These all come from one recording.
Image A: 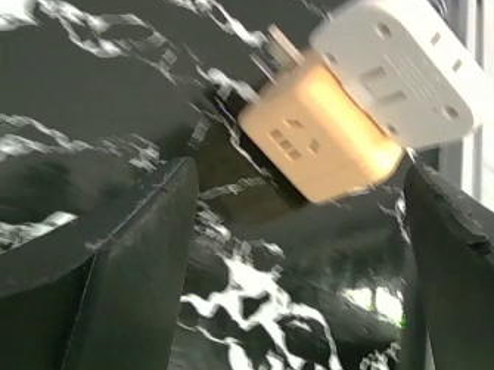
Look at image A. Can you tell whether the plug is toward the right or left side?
right
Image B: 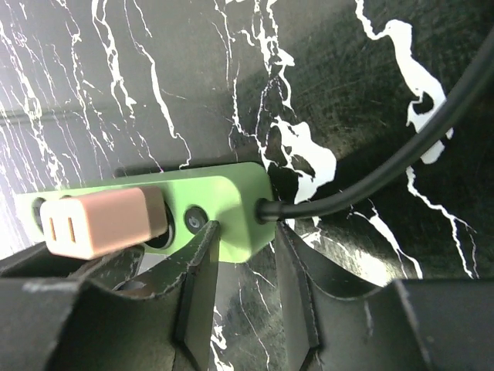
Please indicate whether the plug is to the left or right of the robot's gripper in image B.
left
